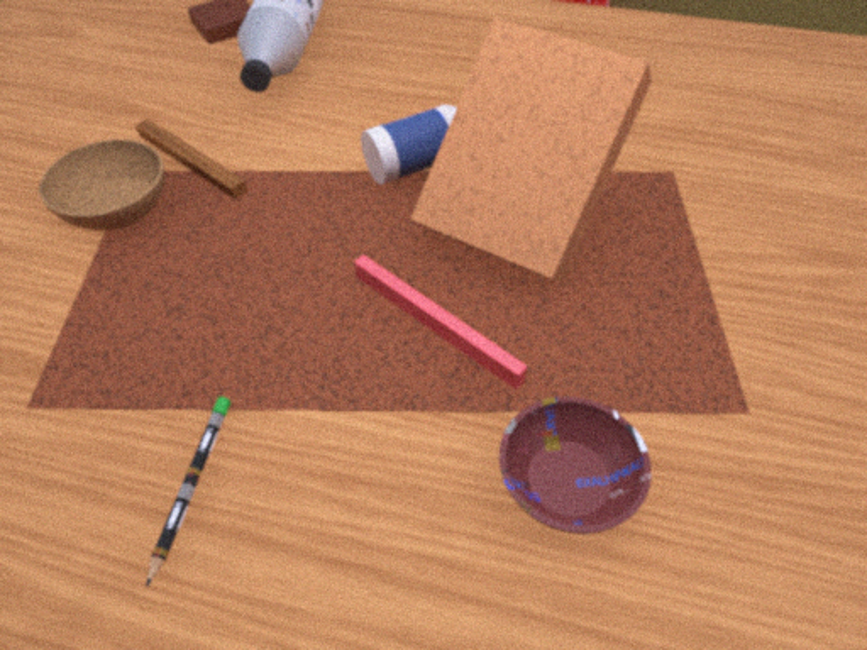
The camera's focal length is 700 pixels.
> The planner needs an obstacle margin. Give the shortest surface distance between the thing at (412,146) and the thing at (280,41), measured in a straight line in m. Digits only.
0.137
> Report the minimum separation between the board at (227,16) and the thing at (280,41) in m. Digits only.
0.009
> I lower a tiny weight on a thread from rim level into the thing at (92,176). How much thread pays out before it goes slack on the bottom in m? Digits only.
0.031
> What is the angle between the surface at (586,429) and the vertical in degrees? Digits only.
41
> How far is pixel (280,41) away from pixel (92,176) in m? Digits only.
0.234
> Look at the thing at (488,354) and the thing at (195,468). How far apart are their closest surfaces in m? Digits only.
0.146
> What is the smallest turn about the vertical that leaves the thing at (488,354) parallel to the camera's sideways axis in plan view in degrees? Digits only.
42
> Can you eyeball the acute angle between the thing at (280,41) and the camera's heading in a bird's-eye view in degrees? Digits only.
6
